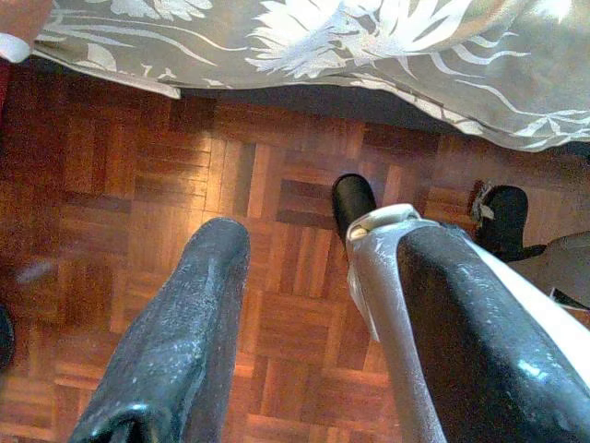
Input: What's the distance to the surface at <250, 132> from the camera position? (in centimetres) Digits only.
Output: 63.9
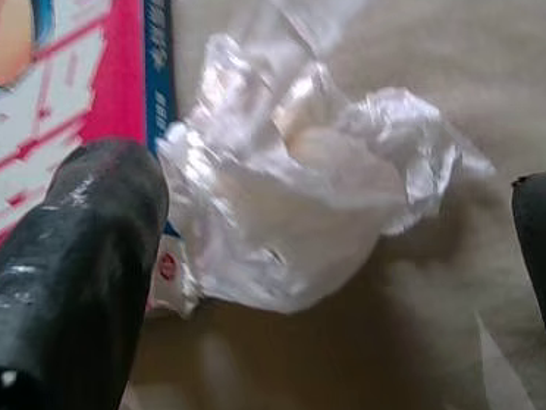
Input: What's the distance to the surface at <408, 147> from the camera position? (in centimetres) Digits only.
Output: 11.2
